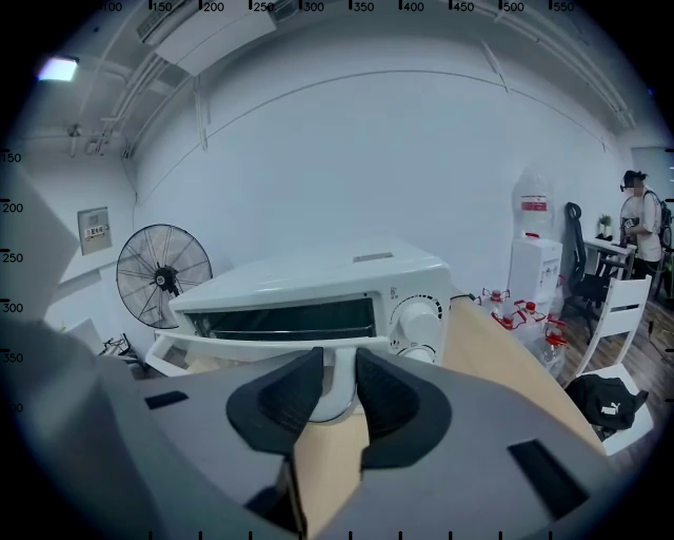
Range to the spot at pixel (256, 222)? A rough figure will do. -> 105 cm
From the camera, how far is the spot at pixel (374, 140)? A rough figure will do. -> 82 cm
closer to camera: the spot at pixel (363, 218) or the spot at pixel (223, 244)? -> The spot at pixel (363, 218)
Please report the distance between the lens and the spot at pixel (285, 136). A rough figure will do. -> 86 cm
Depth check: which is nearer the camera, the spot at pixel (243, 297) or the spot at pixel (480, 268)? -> The spot at pixel (243, 297)
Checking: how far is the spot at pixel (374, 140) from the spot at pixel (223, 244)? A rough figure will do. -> 134 cm
